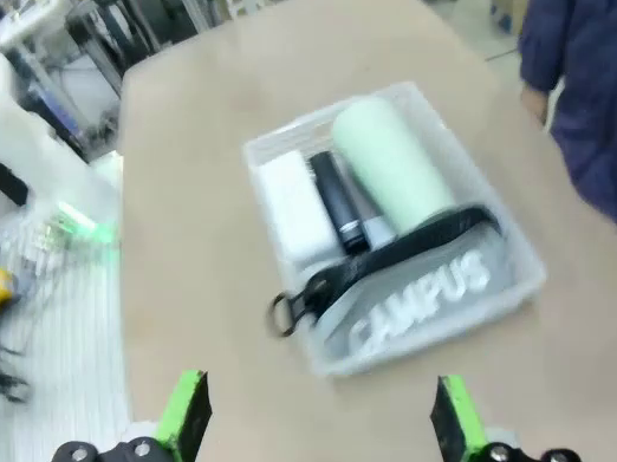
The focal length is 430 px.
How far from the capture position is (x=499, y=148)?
1.496ft

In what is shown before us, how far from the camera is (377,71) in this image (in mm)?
599

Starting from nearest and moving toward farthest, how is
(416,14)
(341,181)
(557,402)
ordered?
(557,402) → (341,181) → (416,14)

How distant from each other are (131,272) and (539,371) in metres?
0.529

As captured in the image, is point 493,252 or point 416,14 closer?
point 493,252

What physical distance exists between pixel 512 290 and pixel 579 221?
0.432 feet

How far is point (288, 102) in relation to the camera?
2.109 feet

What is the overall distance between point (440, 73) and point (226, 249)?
37.5 centimetres

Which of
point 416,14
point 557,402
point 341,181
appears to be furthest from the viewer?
point 416,14

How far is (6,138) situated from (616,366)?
771 mm

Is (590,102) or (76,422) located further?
(76,422)

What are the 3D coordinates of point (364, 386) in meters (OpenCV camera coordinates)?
(0.054, 0.146, 0.386)

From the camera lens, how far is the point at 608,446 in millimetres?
263

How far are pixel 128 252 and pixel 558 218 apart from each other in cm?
56.8

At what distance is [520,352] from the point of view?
1.121 ft

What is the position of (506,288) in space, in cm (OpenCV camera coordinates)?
(16.4, 4.6, 32.9)

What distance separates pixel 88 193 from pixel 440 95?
551 mm

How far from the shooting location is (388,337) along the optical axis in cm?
33.6

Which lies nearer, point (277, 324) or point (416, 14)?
point (277, 324)

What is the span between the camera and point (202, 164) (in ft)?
2.140

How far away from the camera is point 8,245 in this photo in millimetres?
787

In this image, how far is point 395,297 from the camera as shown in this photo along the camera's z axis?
1.072 feet

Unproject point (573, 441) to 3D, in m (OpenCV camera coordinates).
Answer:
(0.224, 0.170, 0.280)
